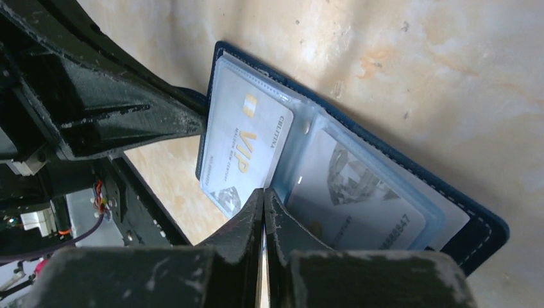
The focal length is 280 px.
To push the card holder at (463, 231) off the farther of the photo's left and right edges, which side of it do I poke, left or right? right
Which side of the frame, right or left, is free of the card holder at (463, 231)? left
